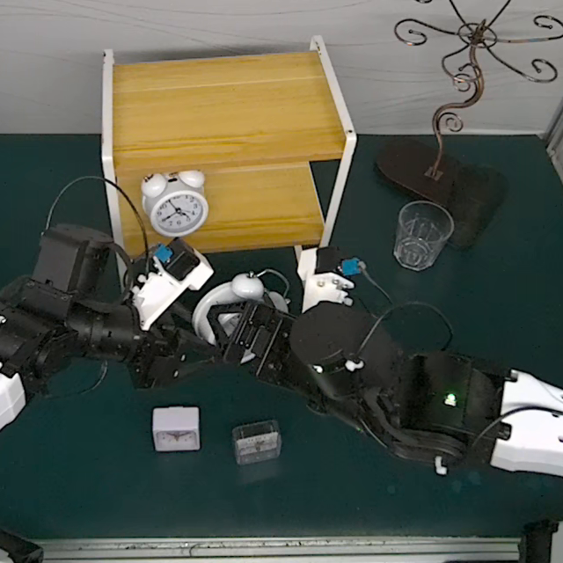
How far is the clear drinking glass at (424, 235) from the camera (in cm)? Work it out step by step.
Actual span ≈ 11.5 cm
Edge pixels: (420, 270), (428, 200)
Apparent span = √((428 - 420)² + (270 - 200)²) = 70 px
Focal length ≈ 640 px
Distance from the camera = focal length · actual span / apparent span = 640 · 11.5 / 70 = 105.1 cm
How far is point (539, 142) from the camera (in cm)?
126.7
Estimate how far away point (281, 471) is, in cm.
85.4
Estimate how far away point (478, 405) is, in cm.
49.3
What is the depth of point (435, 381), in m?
0.513
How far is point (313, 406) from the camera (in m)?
0.566
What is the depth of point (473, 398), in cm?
49.6
